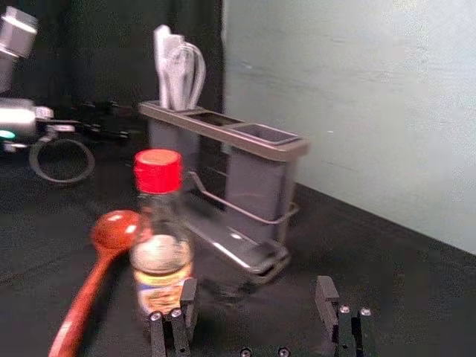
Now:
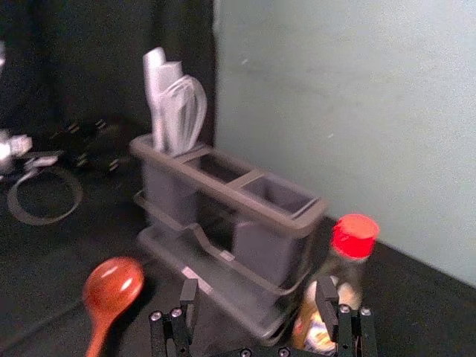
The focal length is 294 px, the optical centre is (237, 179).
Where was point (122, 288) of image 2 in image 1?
[126, 232]
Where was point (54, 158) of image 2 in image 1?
[72, 126]
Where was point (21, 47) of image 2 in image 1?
[47, 48]
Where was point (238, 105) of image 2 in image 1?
[242, 108]
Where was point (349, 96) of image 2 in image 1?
[345, 92]
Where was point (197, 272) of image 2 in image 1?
[195, 226]
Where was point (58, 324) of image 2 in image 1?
[67, 258]
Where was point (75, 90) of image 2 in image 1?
[92, 89]
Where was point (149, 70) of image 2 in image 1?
[157, 41]
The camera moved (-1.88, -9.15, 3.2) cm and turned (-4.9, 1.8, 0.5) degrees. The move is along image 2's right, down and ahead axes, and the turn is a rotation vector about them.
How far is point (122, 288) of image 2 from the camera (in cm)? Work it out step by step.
Same point in image 1: (126, 232)
Lens distortion: small
Corrected for the turn = (126, 232) rotated by (4.9, -1.8, -0.5) degrees = (117, 208)
Parallax in y = 208 - 288 = -80 px
Pixels from centre = 208 - 179 = 29 px
Depth = (focal length * move down - pixels from centre * move ahead) / parallax = (294 * (-9.15) - 29 * 3.2) / (-80) = (-2690.1 - 92.8) / (-80) = -2782.9 / (-80) = 34.8 cm
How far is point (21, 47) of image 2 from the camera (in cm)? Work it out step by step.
Same point in image 1: (47, 48)
Lens distortion: small
Corrected for the turn = (47, 48) rotated by (4.9, -1.8, -0.5) degrees = (24, 15)
Parallax in y = 15 - 47 = -32 px
Pixels from centre = 15 - 179 = -164 px
Depth = (focal length * move down - pixels from centre * move ahead) / parallax = (294 * (-9.15) - (-164) * 3.2) / (-32) = (-2690.1 - (-524.8)) / (-32) = -2165.3 / (-32) = 67.7 cm
